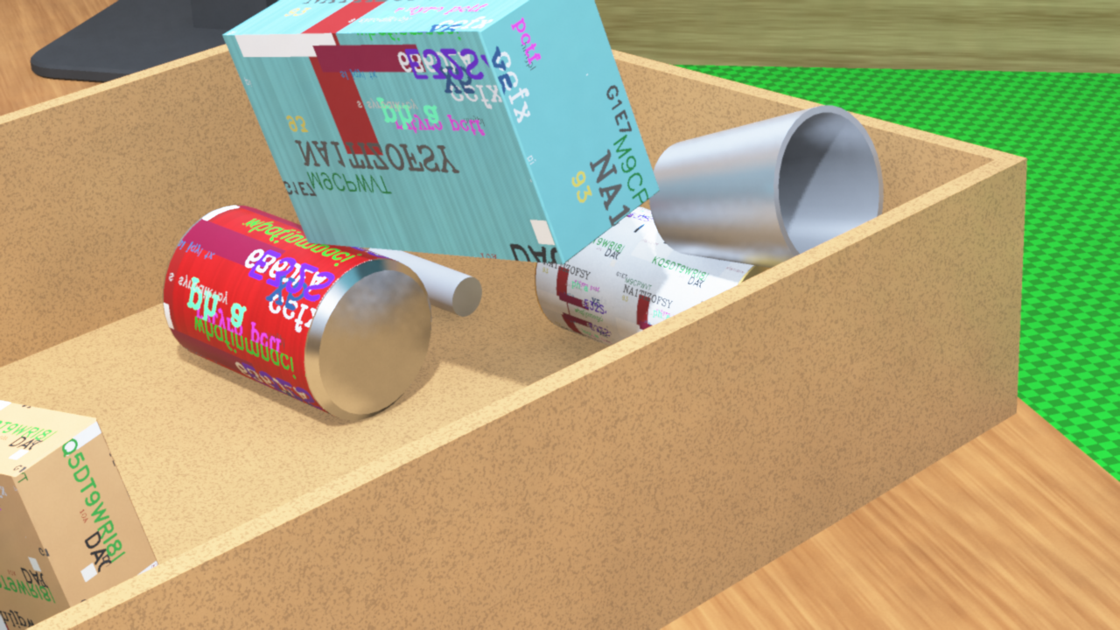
How far back from the lens is the box at (x=445, y=123)? Reply in plain English. Answer: That's 95.4 centimeters.
How much distance separates the camera from the spot at pixel (x=1094, y=144)? Reply in plain English. Answer: It's roughly 306.5 centimeters from the lens.
is the cup at (x=741, y=187) closer than 150 centimeters to the camera
Answer yes or no. Answer: yes
